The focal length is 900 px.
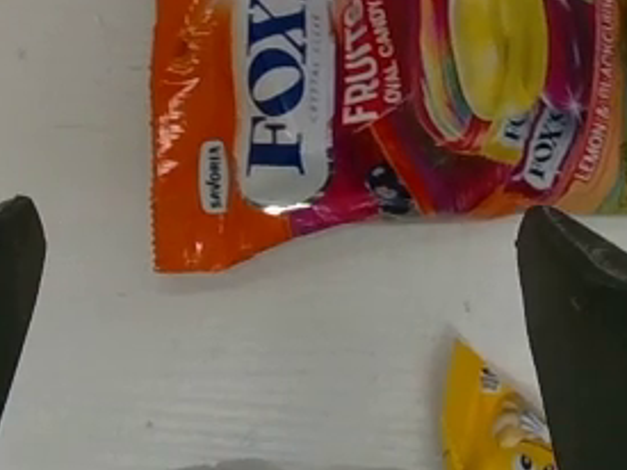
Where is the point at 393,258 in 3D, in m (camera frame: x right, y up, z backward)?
(0.027, -0.008, -0.307)

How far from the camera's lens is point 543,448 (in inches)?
10.96

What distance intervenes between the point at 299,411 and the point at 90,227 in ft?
0.314

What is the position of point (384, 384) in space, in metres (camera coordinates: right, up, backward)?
(0.024, -0.050, -0.310)

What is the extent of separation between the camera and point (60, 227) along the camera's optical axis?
31.3 cm

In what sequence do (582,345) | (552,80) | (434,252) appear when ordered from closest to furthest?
(582,345)
(552,80)
(434,252)

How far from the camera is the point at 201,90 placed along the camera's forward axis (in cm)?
28.2

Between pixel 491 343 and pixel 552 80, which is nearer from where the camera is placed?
pixel 552 80

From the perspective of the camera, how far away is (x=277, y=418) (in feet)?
1.025

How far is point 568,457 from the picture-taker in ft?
0.415

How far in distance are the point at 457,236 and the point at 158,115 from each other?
10.8 cm

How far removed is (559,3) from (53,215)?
18.4 cm

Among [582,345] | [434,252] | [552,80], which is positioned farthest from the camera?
[434,252]

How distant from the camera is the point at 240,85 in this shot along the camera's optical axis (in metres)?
0.278

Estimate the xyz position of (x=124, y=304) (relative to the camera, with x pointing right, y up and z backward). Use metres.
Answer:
(-0.065, -0.023, -0.313)

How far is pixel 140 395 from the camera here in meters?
0.314

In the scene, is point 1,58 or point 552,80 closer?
point 552,80

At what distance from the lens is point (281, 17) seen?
27.7cm

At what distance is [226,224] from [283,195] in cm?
2.2

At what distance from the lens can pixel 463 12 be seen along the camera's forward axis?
26.6 centimetres

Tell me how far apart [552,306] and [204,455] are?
206 mm

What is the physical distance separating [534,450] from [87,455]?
0.490 ft

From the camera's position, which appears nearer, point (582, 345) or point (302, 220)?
point (582, 345)
